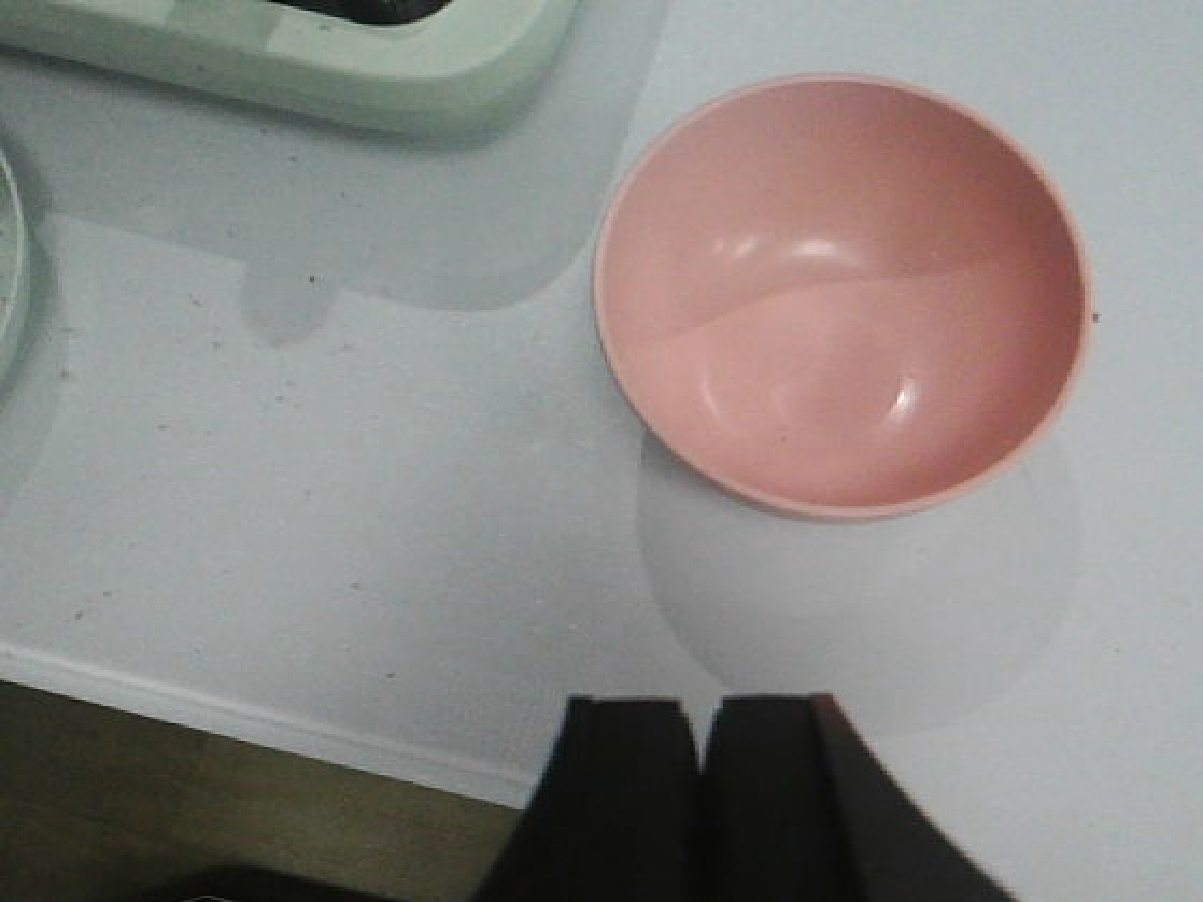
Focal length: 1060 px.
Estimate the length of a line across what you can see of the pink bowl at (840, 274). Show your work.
True size ≈ 13.4 cm
Opposite edges: (595, 296), (1085, 296)
Size in the image = 1085 - 595 = 490 px
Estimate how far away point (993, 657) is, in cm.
31.8
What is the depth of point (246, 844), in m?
1.069
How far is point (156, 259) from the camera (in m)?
0.355
